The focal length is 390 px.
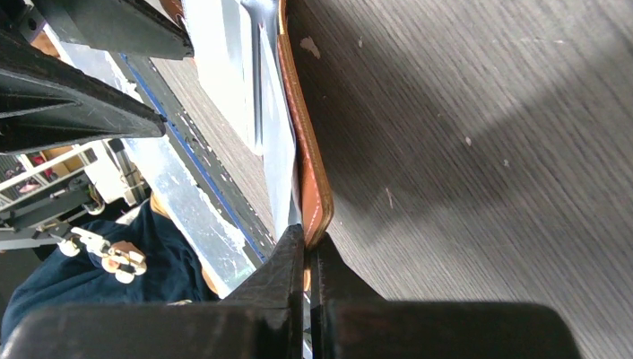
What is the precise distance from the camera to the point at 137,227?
1107mm

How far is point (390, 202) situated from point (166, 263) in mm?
1041

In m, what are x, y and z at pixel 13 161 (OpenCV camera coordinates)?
(-2.555, -0.147, 3.249)

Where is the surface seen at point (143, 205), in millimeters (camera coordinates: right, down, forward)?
(-504, 75, 1129)

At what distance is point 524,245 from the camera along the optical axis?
111mm

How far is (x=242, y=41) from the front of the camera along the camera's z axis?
0.147 metres

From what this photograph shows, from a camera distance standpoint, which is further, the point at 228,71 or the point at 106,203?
the point at 106,203

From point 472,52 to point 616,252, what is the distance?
2.29 inches

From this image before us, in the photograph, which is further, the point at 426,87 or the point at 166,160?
the point at 166,160

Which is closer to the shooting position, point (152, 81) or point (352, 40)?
point (352, 40)

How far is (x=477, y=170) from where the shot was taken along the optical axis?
0.111 m

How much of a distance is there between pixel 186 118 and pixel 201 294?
2.690 feet

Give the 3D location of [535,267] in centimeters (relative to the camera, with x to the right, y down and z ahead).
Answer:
(6.4, 2.6, 11.2)

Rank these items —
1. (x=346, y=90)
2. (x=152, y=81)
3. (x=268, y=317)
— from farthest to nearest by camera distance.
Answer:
(x=152, y=81)
(x=346, y=90)
(x=268, y=317)

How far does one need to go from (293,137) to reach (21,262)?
449.6 cm

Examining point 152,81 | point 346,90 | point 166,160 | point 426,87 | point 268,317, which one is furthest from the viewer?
point 166,160

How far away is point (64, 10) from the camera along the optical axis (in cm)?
19.0

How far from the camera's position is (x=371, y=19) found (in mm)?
112

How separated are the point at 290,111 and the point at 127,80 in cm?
35.7

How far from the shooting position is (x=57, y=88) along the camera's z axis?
0.154 metres

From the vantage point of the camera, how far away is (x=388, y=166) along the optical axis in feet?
0.467

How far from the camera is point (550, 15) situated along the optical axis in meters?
0.076
